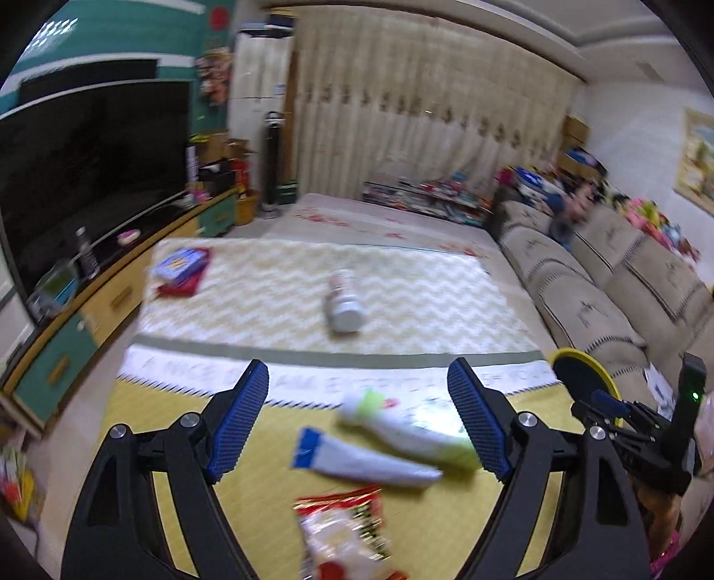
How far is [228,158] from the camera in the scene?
176.7cm

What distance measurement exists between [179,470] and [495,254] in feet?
7.34

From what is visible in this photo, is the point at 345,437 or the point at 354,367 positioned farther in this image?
the point at 354,367

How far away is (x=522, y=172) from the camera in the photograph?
6.242ft

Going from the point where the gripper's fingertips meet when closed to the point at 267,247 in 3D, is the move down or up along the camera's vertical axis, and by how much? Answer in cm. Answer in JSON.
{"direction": "up", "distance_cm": 11.3}

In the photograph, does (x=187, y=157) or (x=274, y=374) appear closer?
(x=274, y=374)

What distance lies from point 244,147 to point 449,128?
75.52 inches

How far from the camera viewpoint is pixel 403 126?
2344 mm

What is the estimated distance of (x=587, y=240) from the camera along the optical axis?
151.1 cm

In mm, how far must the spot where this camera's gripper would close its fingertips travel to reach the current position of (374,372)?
185

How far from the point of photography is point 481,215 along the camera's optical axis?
238.9 cm

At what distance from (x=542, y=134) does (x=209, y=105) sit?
10.440 feet

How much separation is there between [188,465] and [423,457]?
0.23 metres

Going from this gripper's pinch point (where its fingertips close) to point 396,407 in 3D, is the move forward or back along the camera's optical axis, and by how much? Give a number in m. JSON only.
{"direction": "forward", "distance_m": 0.096}

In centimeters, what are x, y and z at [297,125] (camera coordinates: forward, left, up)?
(235.9, 57.1, 170.2)

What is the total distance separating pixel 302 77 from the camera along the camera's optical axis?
80.47 inches

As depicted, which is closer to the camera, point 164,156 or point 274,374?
point 274,374

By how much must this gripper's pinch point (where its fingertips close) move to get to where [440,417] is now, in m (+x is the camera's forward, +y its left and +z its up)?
(0.083, -0.075, -0.073)

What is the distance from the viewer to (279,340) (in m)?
0.32

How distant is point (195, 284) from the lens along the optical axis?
1.192 feet

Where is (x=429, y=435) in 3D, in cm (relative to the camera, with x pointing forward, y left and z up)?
(20.4, -6.3, -11.9)

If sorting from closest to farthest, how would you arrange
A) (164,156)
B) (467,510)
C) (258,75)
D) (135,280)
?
1. (467,510)
2. (135,280)
3. (164,156)
4. (258,75)

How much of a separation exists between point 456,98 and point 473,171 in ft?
2.62

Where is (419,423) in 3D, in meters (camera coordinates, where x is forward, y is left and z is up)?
(0.209, -0.055, -0.109)

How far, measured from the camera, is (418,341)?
355mm

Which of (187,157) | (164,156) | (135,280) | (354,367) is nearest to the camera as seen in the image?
(354,367)

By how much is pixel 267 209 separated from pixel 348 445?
232.8cm
